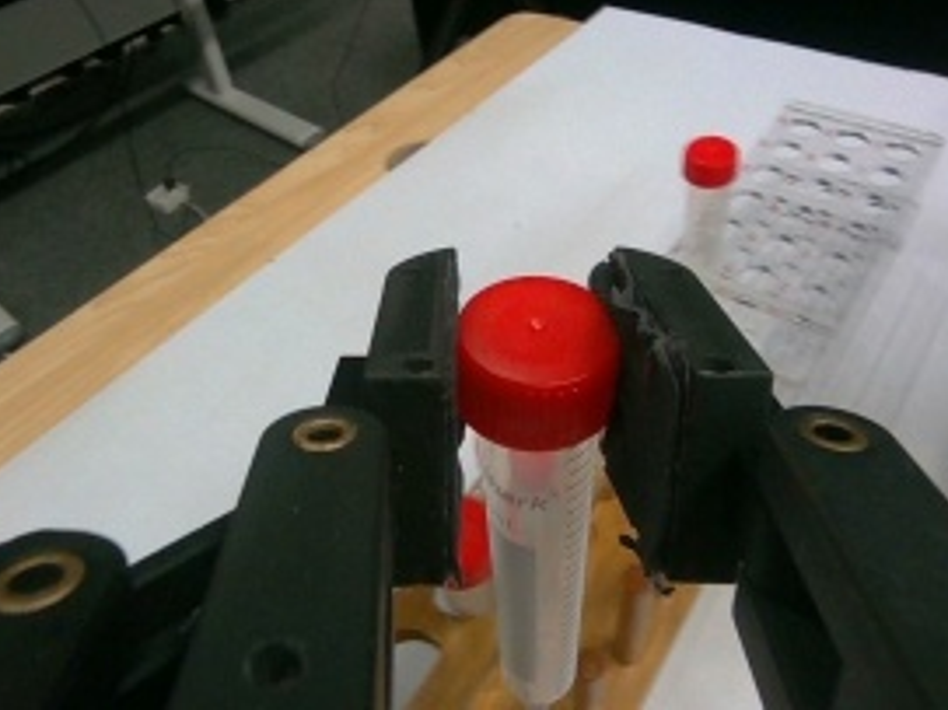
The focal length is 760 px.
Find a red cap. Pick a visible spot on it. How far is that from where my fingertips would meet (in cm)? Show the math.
Where the fingertips would meet: pixel (526, 341), depth: about 11.4 cm
Red cap: pixel (536, 334), depth: about 8.4 cm
Ahead = object depth - fingertip depth = 8.4 - 11.4 = -3.0 cm
Right of the fingertips: about -0.1 cm
Down from the fingertips: about -0.3 cm
Straight-line distance = sqrt(ahead^2 + right^2 + down^2) = sqrt((-3.0)^2 + (-0.1)^2 + (-0.3)^2) = 3.0 cm
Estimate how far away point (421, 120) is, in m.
0.612
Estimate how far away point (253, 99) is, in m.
1.831
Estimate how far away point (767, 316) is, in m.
0.308
